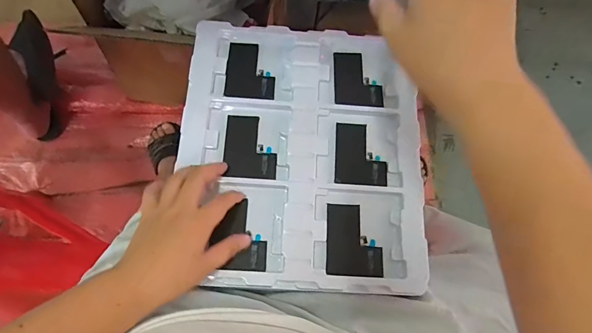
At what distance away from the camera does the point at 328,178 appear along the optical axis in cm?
43.8

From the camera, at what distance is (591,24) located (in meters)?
1.19

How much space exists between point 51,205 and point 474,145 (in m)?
1.03

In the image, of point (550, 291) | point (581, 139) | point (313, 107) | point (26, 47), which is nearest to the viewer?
point (550, 291)

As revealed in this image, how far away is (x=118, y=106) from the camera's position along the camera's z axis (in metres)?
1.00

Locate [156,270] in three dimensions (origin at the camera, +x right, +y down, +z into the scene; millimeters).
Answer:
(-120, 89, 328)

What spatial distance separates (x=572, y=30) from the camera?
47.48 inches

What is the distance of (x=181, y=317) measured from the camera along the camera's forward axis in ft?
1.06

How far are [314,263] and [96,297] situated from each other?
0.21 meters

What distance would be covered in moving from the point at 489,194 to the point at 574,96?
1.19 m

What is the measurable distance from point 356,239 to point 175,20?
61.7 centimetres

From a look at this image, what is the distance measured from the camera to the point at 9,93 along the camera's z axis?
2.694ft

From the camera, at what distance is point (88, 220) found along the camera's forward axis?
3.199 feet

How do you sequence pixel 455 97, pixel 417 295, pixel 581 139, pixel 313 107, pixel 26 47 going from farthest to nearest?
pixel 581 139 → pixel 26 47 → pixel 313 107 → pixel 417 295 → pixel 455 97

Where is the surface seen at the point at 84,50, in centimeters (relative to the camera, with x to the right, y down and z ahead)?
(-60.3, -33.1, 109.5)

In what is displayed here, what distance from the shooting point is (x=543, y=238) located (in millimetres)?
208

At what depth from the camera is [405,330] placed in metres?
0.40

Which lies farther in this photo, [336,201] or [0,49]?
[0,49]

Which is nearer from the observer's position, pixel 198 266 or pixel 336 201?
pixel 198 266

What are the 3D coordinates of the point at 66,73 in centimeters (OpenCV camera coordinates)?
(-59.0, -23.8, 98.5)

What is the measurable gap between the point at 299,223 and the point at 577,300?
262 mm

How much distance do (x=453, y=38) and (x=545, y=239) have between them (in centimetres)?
12.3
